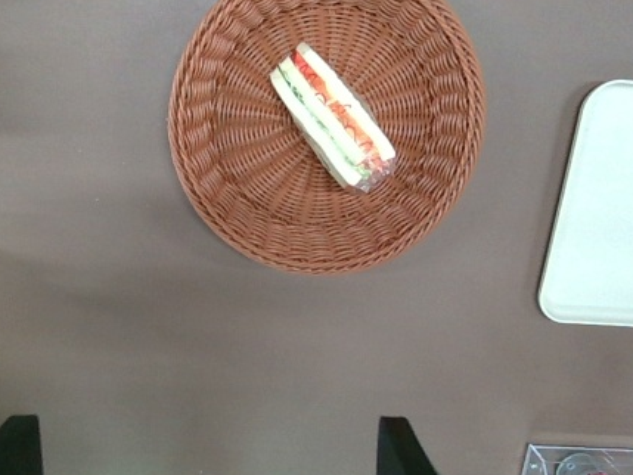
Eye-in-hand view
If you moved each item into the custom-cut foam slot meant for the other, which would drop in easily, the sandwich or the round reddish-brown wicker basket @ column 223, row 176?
the sandwich
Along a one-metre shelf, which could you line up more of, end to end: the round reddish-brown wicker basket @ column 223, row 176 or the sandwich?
the sandwich
